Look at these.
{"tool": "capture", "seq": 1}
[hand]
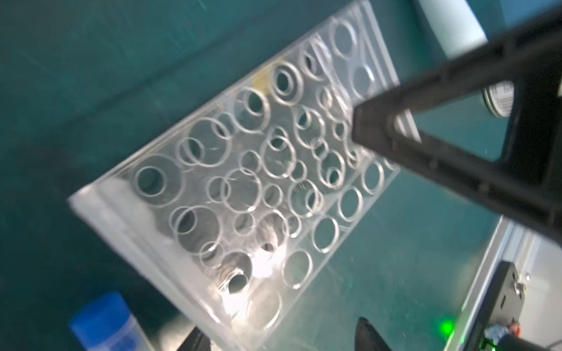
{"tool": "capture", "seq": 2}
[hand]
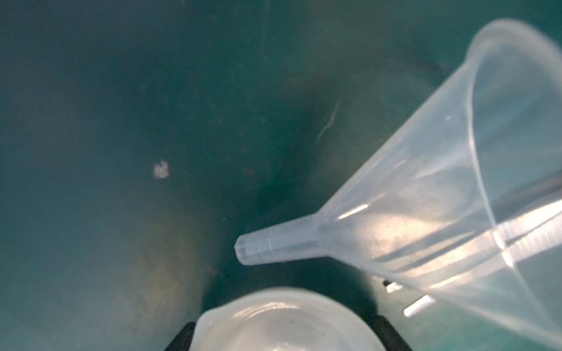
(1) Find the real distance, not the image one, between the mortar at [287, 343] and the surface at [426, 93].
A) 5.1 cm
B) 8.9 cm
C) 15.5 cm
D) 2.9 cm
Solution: B
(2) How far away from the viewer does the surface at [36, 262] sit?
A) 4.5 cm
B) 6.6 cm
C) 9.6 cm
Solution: C
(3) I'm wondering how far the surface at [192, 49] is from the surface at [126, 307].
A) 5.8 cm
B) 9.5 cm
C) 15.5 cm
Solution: B
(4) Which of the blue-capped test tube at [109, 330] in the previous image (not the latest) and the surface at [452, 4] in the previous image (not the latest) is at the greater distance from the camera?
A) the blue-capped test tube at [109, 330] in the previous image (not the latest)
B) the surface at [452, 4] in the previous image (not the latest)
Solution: B
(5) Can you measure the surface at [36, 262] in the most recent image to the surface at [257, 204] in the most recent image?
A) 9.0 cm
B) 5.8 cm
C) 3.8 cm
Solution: A
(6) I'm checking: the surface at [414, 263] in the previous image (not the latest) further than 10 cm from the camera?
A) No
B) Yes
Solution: B
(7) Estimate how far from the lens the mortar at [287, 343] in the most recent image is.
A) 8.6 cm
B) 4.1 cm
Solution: A
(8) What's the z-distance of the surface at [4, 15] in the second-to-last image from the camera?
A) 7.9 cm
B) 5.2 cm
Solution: A
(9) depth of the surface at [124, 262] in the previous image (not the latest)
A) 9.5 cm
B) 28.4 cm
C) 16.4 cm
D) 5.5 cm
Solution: A
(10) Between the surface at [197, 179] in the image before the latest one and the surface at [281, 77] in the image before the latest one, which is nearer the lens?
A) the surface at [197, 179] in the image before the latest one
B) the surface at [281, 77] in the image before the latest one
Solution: A
